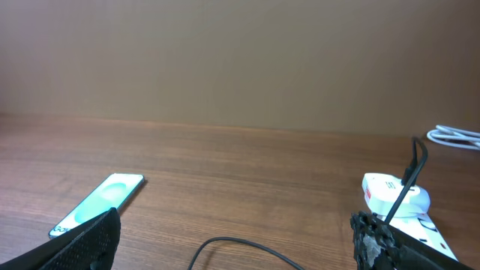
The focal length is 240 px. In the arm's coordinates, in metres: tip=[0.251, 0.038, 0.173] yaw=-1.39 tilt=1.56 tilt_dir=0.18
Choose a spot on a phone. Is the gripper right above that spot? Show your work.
Phone: pixel (112, 193)
Where the gripper would land: below the picture
Error right in the picture ≈ -0.208 m
Error up in the picture ≈ 0.243 m
Picture right, in the arm's axes = (cos(yaw), sin(yaw)) = (cos(-1.39), sin(-1.39)) = (0.180, -0.984)
Picture up, in the arm's axes = (-sin(yaw), cos(yaw)) = (0.984, 0.180)
Move = error right × picture right + error up × picture up = -0.208 × (0.180, -0.984) + 0.243 × (0.984, 0.180) = (0.202, 0.248) m
New position = tip + move = (0.251, 0.038) + (0.202, 0.248) = (0.453, 0.286) m
Distance to move = √(0.202² + 0.248²) = 0.320 m
Lined up (within 0.02 m)? 0.320 ≥ 0.02, so no
